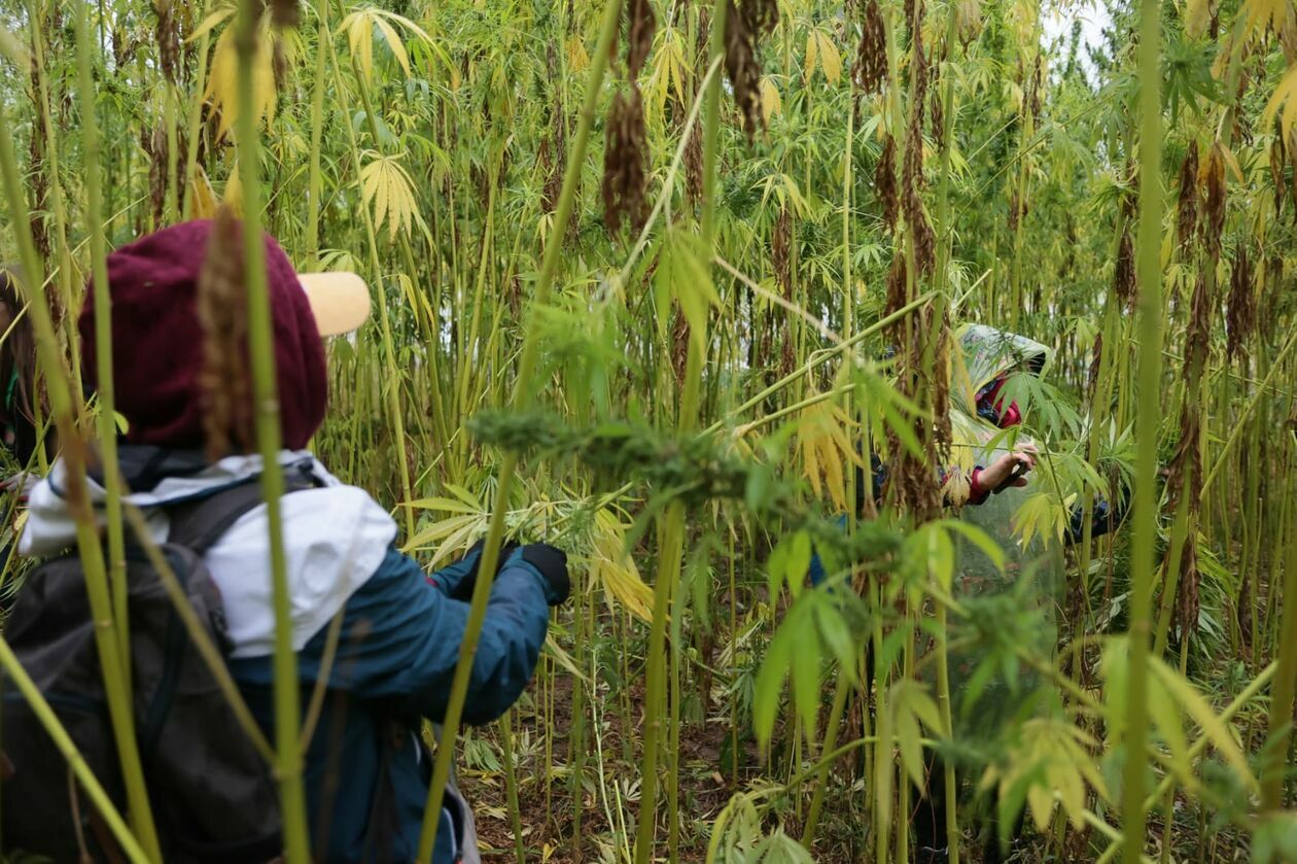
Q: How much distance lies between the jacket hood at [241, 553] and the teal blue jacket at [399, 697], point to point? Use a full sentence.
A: The vector from the jacket hood at [241, 553] to the teal blue jacket at [399, 697] has a length of 0.22m.
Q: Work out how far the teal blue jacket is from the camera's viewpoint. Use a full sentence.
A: The camera sees the teal blue jacket at a depth of 1.64m.
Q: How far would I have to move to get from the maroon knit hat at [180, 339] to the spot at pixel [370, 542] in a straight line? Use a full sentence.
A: A string stretched from the maroon knit hat at [180, 339] to the spot at pixel [370, 542] would measure 0.27m.
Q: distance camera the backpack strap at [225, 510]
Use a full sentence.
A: From the lens, the backpack strap at [225, 510] is about 1.57m away.
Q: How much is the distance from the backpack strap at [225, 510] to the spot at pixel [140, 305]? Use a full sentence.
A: The distance of the backpack strap at [225, 510] from the spot at pixel [140, 305] is about 0.22m.
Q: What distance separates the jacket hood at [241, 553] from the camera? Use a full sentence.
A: Measured from the camera, the jacket hood at [241, 553] is 1.54m away.
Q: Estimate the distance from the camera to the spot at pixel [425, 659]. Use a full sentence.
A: The camera sees the spot at pixel [425, 659] at a depth of 1.61m.
